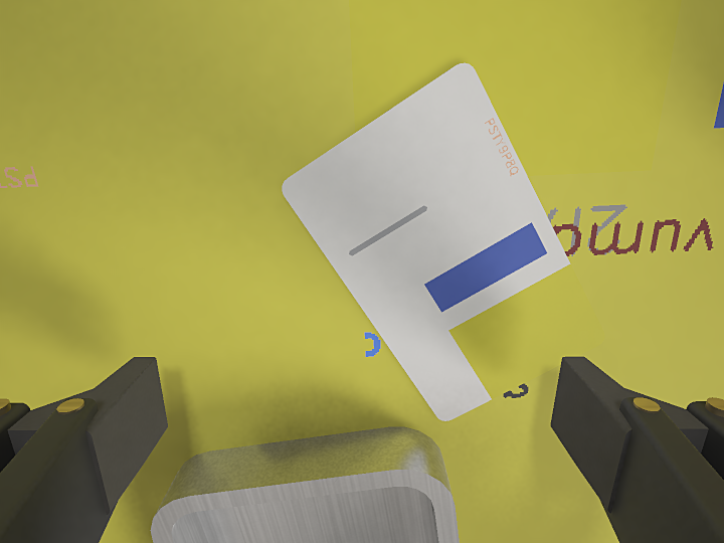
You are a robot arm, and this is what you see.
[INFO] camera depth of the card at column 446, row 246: 11.0cm
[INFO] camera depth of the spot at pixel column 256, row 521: 13.9cm
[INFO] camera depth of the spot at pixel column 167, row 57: 9.6cm
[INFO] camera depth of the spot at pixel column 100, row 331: 11.9cm
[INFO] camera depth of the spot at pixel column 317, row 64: 9.6cm
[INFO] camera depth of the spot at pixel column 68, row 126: 10.1cm
